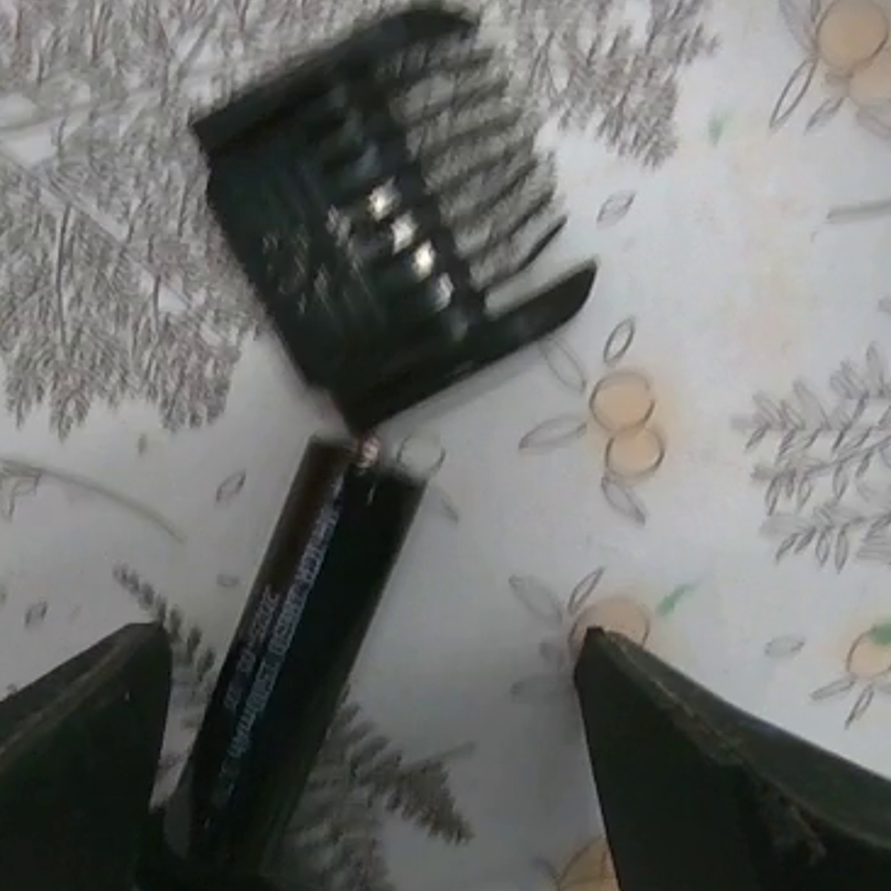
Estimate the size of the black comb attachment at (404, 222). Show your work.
Physical size ≈ 4.8 cm
Opposite edges: (313, 54), (481, 365)
Apparent size = √((481 - 313)² + (365 - 54)²) = 353 px
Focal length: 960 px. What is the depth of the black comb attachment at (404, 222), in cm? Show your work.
Depth = focal length · physical size / apparent size = 960 · 4.8 / 353 = 13.1 cm
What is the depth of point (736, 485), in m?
0.147
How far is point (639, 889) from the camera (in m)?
0.115
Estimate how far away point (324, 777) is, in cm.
15.6
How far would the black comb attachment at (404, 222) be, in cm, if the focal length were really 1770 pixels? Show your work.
Depth = focal length · physical size / apparent size = 1770 · 4.8 / 353 = 24.1 cm
